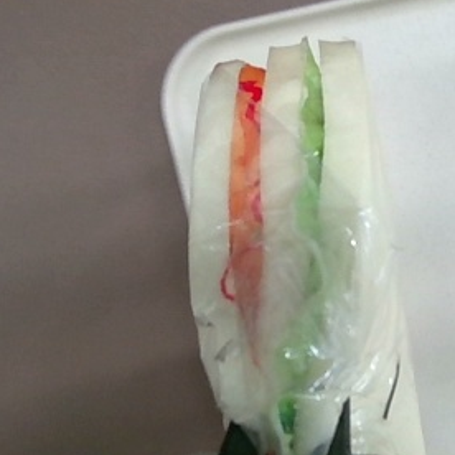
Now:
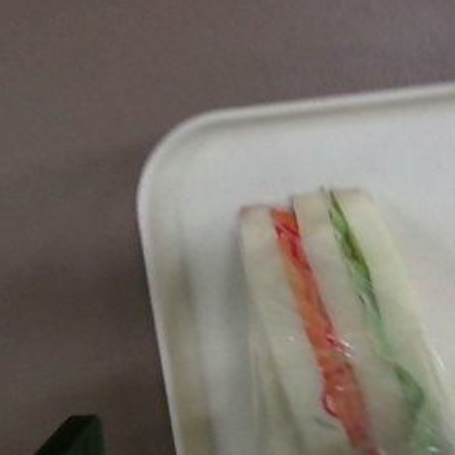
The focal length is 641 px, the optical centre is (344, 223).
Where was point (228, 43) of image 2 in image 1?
out of view
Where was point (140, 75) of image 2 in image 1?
[155, 2]
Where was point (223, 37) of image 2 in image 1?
out of view
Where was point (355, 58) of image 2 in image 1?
out of view
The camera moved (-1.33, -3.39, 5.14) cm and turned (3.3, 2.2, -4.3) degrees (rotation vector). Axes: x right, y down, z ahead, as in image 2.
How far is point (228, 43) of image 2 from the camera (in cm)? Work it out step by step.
Same point in image 1: out of view, so can't triangulate
Depth by eye ~ 23.0 cm
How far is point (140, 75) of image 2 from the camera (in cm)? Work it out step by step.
Same point in image 1: (155, 2)
Lens distortion: small
Without the rotation = (155, 2) rotated by (-3.3, -2.2, 4.3) degrees = (147, 26)
Parallax in y = 26 - 75 = -49 px
Pixels from centre = 26 - 223 = -197 px
Depth = (focal length * move down - pixels from centre * move ahead) / parallax = (641 * (-3.39) - (-197) * 5.14) / (-49) = (-2172.99 - (-1012.58)) / (-49) = -1160.41 / (-49) = 23.7 cm
